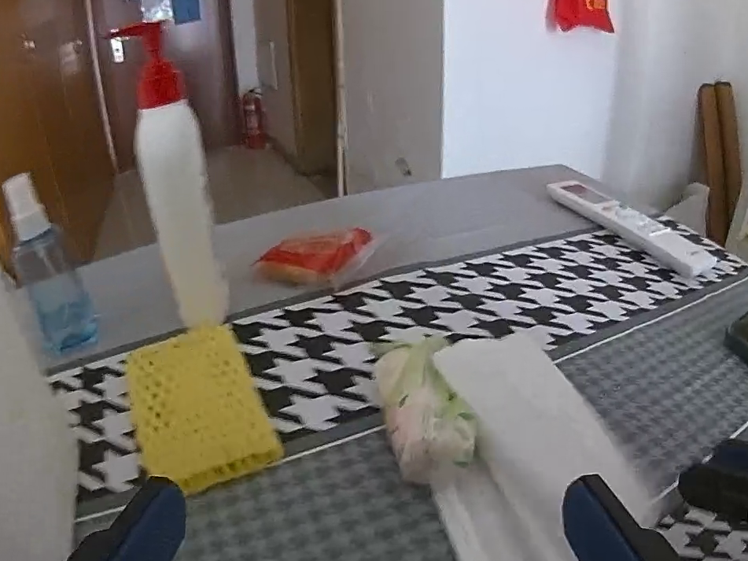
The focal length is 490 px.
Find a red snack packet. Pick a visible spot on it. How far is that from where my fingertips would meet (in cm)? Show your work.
Where the fingertips would meet: at (372, 467), depth: about 13.1 cm
Red snack packet: at (318, 257), depth: about 34.1 cm
Forward = object depth - fingertip depth = 34.1 - 13.1 = 21.0 cm
Right of the fingertips: about -3.8 cm
Down from the fingertips: about -9.4 cm
Distance = sqrt(forward^2 + right^2 + down^2) = sqrt(21.0^2 + (-3.8)^2 + (-9.4)^2) = 23.3 cm
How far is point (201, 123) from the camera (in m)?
3.29
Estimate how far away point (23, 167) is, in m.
1.21
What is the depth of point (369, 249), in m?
0.36
